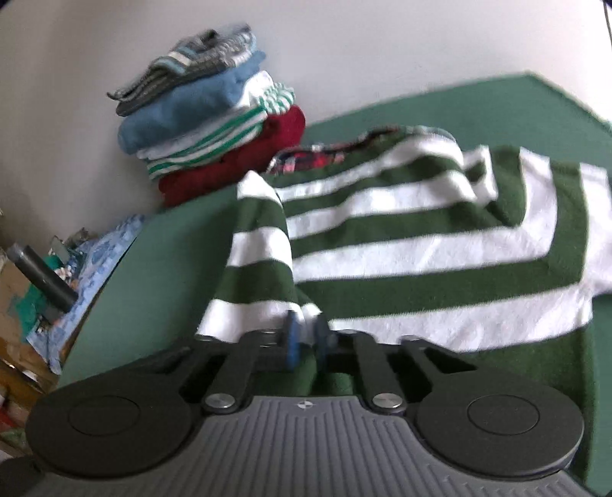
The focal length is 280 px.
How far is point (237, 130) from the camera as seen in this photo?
0.363 m

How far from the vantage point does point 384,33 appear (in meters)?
0.347

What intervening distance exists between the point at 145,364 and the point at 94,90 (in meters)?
0.721

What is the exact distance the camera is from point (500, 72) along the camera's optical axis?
0.338 metres

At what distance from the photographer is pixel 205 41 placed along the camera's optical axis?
0.268 metres

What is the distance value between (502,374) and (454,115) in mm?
356

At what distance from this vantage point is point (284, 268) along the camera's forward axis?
0.169 metres

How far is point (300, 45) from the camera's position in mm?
384

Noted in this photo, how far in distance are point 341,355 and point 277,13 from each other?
49.9cm

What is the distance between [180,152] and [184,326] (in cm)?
28.3

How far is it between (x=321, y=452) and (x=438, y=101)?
1.479 feet

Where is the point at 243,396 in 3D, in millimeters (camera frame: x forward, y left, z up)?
(59, 15, -33)

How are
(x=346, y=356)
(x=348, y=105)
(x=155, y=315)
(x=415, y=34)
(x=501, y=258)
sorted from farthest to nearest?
(x=348, y=105)
(x=415, y=34)
(x=155, y=315)
(x=501, y=258)
(x=346, y=356)

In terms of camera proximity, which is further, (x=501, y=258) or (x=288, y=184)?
(x=288, y=184)

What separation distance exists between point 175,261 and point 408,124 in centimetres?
35.3

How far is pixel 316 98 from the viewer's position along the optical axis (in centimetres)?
44.9

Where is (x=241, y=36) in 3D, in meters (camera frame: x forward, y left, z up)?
(0.319, 0.095, 0.315)

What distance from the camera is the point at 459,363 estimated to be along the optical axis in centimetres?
7.0

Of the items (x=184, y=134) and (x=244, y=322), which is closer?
(x=244, y=322)

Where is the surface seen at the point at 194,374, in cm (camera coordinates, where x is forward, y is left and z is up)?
(6.7, 3.0, -3.2)

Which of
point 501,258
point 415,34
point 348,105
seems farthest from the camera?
point 348,105

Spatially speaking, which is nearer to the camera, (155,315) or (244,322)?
(244,322)

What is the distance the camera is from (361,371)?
0.226 ft
